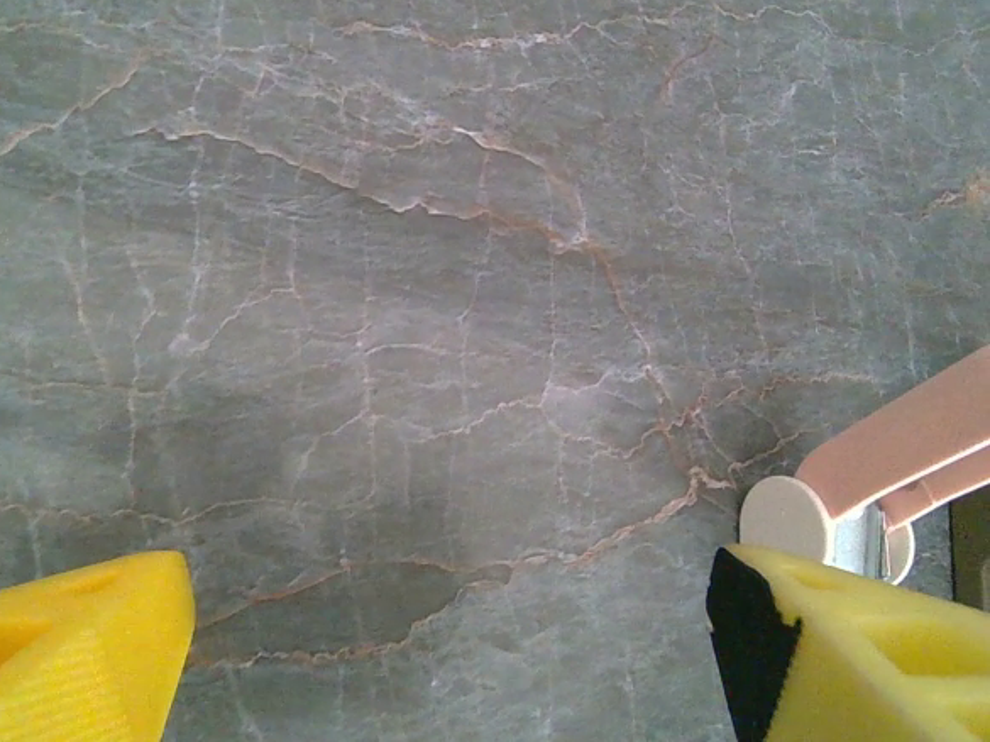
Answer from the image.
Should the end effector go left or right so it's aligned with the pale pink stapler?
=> right
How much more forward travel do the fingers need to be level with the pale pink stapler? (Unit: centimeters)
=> 3.8 cm
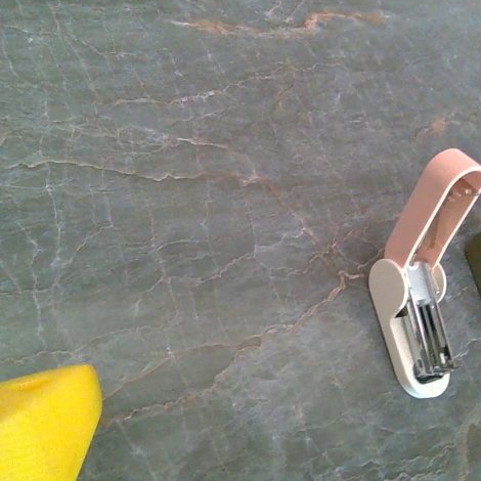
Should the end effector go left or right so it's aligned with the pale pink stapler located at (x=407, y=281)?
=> right
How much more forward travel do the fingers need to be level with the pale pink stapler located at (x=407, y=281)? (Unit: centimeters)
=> 8.9 cm
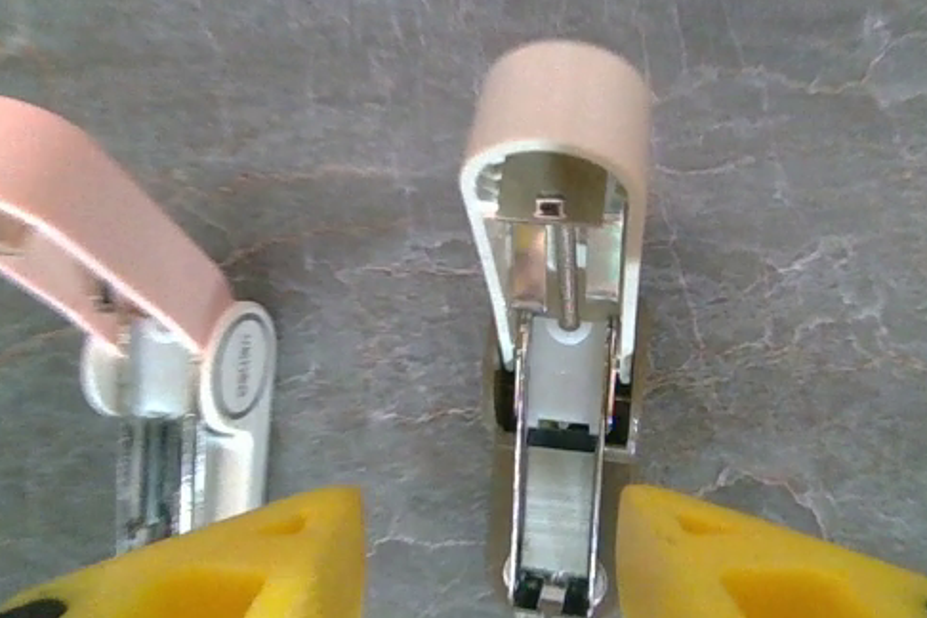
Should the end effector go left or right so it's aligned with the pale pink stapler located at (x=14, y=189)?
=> left
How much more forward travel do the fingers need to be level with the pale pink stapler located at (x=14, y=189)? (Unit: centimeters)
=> 2.0 cm
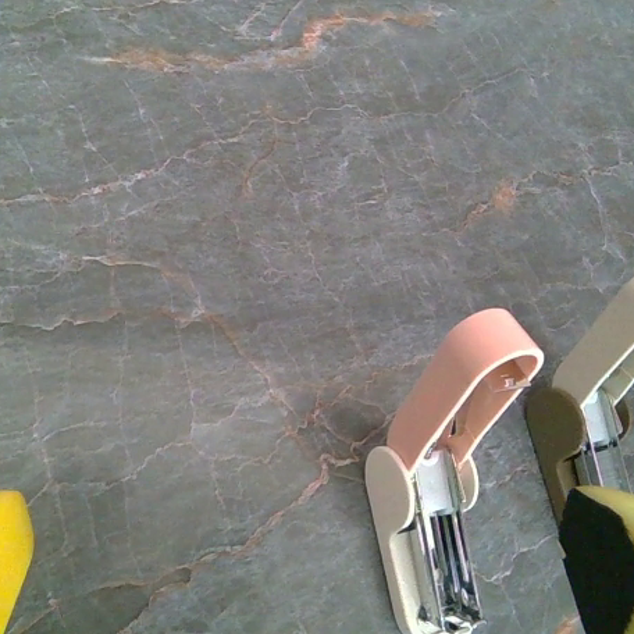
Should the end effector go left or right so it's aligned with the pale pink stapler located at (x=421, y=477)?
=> right
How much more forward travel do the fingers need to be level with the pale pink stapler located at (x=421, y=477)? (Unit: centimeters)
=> 6.4 cm
